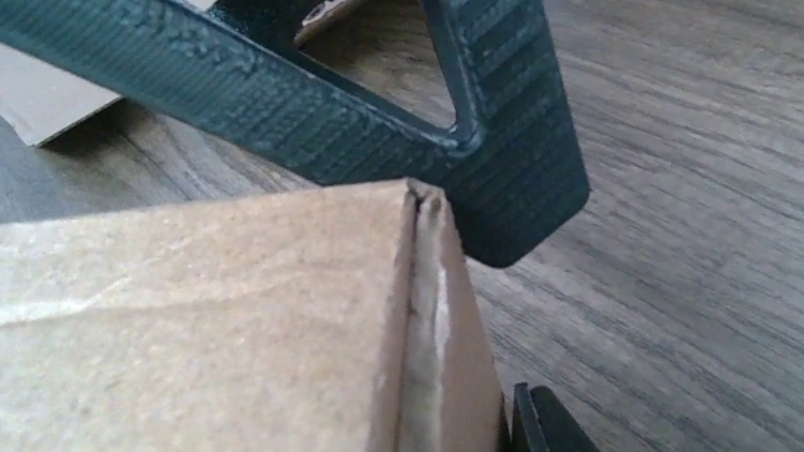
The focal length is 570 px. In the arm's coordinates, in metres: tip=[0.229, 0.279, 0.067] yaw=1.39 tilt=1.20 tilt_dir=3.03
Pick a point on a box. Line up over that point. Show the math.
Box: at (252, 382)
Spot straight below the gripper: (474, 421)
Error right in the picture ≈ -0.011 m
Error up in the picture ≈ -0.018 m, ignoring height (the point only appears above the landing spot because of the viewpoint)
Picture right, in the arm's axes = (cos(yaw), sin(yaw)) = (cos(1.39), sin(1.39)) = (0.180, 0.984)
Picture up, in the arm's axes = (-sin(yaw), cos(yaw)) = (-0.984, 0.180)
Move = error right × picture right + error up × picture up = -0.011 × (0.180, 0.984) + (-0.018) × (-0.984, 0.180) = (0.016, -0.014) m
Goal = tip + move = (0.229, 0.279) + (0.016, -0.014) = (0.245, 0.265) m
Distance to move = √(0.016² + (-0.014)²) = 0.021 m
Lined up before the move (within 0.02 m)? 0.021 ≥ 0.02, so no
